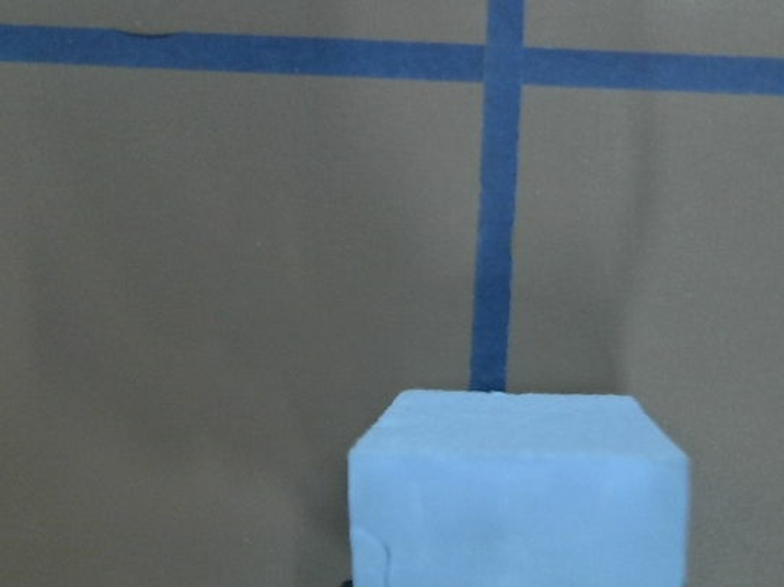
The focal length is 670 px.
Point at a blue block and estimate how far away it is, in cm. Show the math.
Position in the image: (483, 489)
Endpoints: (349, 490), (687, 490)
Size in pixels = 687 − 349 = 338 px
Actual size ≈ 6.0 cm
Depth = focal length × actual size ÷ size in pixels = 670 × 6.0 ÷ 338 = 11.9 cm
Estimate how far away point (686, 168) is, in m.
0.180
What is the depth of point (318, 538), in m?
0.183
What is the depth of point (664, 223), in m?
0.181
